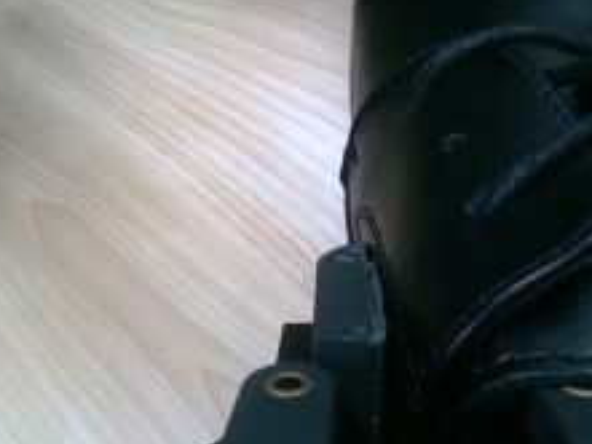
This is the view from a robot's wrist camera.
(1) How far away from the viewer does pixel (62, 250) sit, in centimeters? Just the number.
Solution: 26.4
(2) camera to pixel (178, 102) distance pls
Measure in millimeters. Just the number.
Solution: 270
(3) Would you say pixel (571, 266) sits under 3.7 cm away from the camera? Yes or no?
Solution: no
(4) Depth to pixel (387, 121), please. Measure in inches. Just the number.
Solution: 4.8
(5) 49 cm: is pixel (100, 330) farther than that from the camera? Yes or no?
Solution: no
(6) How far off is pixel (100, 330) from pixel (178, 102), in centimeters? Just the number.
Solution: 10.5
